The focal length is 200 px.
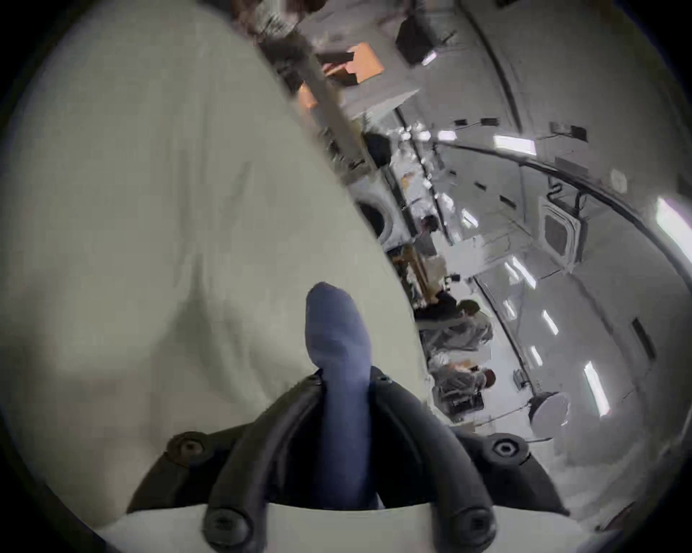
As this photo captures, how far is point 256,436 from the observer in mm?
49

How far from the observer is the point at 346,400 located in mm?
77

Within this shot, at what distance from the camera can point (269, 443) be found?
0.158 feet

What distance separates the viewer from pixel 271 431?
0.177 ft

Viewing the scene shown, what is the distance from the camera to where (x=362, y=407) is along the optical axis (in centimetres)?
7.7

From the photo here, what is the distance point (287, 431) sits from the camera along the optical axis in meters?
0.056

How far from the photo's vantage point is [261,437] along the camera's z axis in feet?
0.163
